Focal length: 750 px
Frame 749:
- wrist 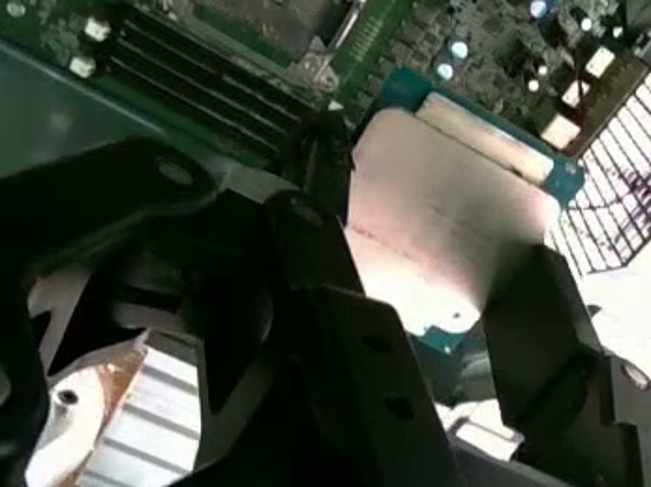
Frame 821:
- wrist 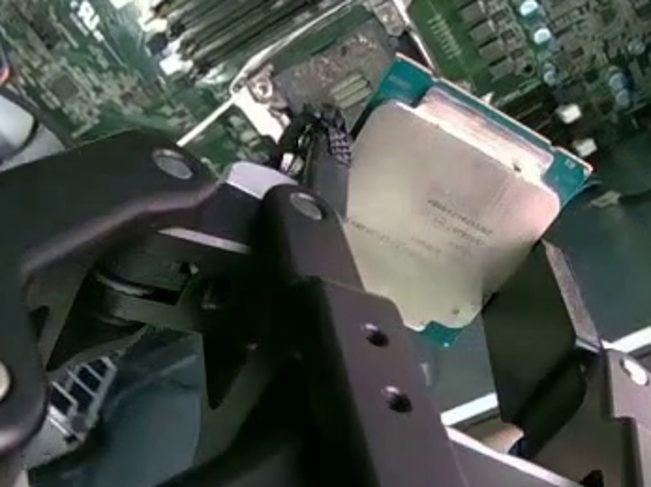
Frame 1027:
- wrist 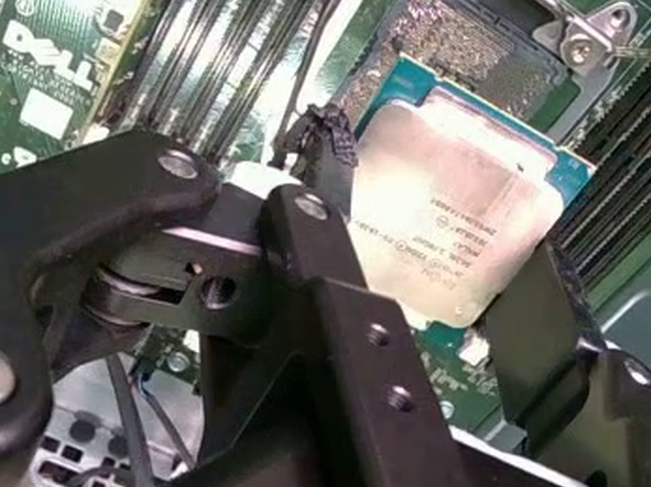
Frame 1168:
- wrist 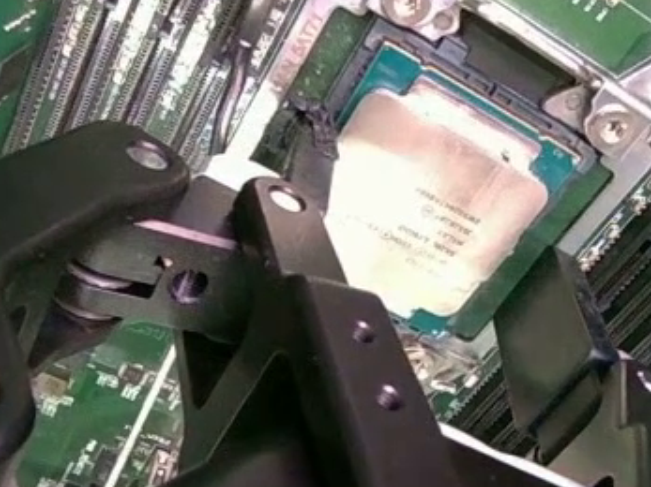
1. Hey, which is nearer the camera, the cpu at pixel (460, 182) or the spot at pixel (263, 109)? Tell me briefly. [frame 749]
The cpu at pixel (460, 182) is closest.
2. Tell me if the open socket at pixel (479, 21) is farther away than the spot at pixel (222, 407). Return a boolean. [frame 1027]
True
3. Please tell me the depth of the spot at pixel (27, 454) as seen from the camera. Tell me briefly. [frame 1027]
Its depth is about 65 millimetres.
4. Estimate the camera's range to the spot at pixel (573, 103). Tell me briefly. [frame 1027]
Around 212 millimetres.
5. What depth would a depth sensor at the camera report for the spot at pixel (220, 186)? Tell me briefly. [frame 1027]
About 119 millimetres.
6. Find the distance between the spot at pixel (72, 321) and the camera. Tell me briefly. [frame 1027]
101 millimetres or so.
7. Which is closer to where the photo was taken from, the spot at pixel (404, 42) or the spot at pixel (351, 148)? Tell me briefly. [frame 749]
The spot at pixel (351, 148) is closer.
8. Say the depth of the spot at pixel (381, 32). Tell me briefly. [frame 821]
Somewhere near 351 millimetres.
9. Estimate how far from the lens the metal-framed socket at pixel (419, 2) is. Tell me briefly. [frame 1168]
Roughly 131 millimetres from the viewpoint.
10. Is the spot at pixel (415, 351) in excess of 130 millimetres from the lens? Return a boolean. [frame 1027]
False
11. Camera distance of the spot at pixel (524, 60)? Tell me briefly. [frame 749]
I'd estimate 363 millimetres.
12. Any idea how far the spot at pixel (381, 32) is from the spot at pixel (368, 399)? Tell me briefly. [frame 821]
Around 297 millimetres.
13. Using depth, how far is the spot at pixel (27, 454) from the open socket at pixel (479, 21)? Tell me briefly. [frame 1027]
Somewhere around 172 millimetres.
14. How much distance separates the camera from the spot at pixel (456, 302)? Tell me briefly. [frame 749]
That's 162 millimetres.
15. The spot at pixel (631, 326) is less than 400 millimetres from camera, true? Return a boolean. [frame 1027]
True
